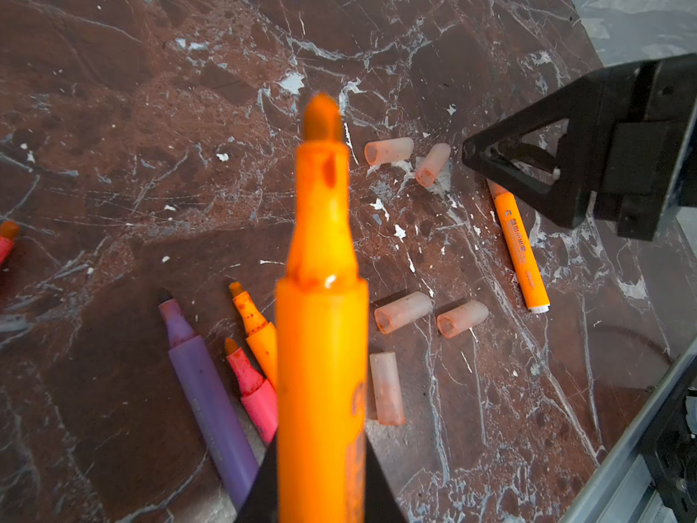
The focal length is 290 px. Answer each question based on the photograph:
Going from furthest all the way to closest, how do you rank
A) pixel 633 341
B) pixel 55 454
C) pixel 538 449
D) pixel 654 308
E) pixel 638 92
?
pixel 654 308, pixel 633 341, pixel 538 449, pixel 638 92, pixel 55 454

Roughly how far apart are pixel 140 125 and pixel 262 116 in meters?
0.070

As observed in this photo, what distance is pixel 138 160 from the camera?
143mm

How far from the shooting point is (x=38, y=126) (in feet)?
0.412

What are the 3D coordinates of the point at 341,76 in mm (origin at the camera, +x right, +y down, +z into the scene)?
(-6, -134, 227)

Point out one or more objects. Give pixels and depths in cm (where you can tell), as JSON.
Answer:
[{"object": "marble table", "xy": [87, 136], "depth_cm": 13.4}, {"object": "orange pen", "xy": [322, 317]}]

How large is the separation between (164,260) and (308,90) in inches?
5.82

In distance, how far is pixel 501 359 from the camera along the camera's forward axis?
0.236m

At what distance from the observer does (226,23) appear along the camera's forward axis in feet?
0.618

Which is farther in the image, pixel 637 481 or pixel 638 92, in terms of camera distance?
pixel 637 481

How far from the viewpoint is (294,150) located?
19.1 cm

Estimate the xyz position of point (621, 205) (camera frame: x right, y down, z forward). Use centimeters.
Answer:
(12.0, -2.4, 14.2)

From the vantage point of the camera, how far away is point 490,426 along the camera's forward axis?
0.215 m

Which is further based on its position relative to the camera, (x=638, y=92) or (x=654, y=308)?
(x=654, y=308)

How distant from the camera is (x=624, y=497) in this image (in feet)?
0.868

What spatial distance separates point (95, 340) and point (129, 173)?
0.254ft

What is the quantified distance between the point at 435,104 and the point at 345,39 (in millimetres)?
95

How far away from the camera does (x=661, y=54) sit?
20.02 inches
